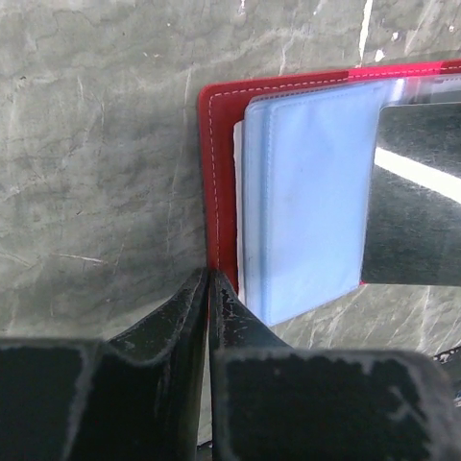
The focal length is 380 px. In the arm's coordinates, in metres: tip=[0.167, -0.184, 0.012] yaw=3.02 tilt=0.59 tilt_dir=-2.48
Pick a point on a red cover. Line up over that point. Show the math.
Red cover: at (222, 101)
Going straight down, the gripper lands at: (220, 271)
Offset right in the image ≈ 0.000 m
Offset up in the image ≈ 0.067 m
Image right, in the arm's axes = (cos(yaw), sin(yaw)) = (cos(3.02), sin(3.02)) = (-0.993, 0.121)
Image up, in the arm's axes = (-sin(yaw), cos(yaw)) = (-0.121, -0.993)
Move = offset right · image right + offset up · image up = 0.000 · (-0.993, 0.121) + 0.067 · (-0.121, -0.993) = (-0.008, -0.067) m
Target = tip + move = (0.167, -0.184) + (-0.008, -0.067) = (0.159, -0.251) m
Length of the move = √((-0.008)² + (-0.067)²) = 0.067 m
Already lined up (within 0.02 m)? 0.067 ≥ 0.02, so no
